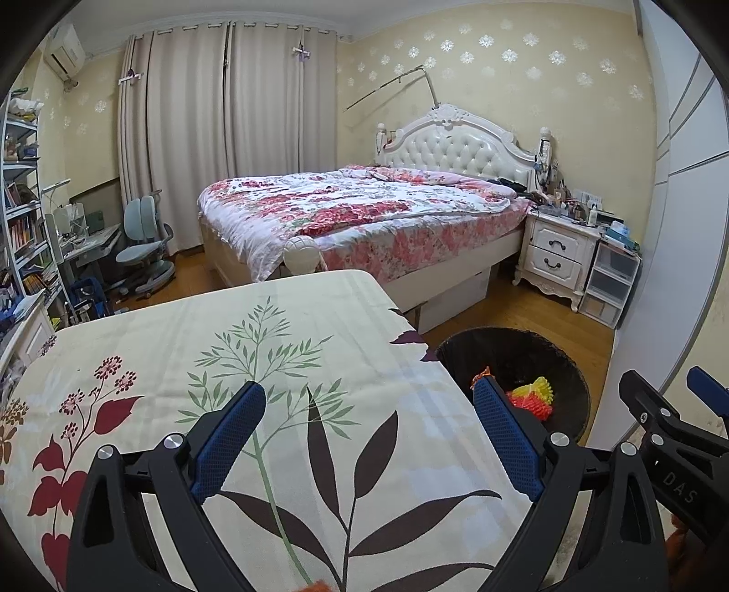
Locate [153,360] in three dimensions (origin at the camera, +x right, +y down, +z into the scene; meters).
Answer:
(-0.286, 0.073, 0.291)

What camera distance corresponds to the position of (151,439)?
0.191m

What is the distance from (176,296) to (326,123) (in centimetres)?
256.5

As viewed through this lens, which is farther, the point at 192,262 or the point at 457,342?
the point at 192,262

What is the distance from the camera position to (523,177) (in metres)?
1.775

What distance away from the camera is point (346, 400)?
0.260 metres

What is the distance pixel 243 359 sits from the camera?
304 mm

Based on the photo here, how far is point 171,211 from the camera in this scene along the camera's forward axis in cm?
215.9

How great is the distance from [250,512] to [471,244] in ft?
4.332

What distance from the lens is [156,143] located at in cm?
173.6

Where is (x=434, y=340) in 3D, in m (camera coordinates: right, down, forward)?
(0.336, 0.166, 1.335)

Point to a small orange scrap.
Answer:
(314, 586)

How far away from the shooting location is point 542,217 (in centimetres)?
147.3

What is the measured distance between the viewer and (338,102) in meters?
2.830

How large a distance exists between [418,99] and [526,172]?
1.371 metres

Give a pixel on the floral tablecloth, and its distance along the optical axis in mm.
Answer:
(273, 346), 328 mm

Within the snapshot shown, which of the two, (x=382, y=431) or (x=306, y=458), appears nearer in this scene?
(x=306, y=458)

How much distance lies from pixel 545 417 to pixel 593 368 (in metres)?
1.170

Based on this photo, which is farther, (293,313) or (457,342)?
(457,342)
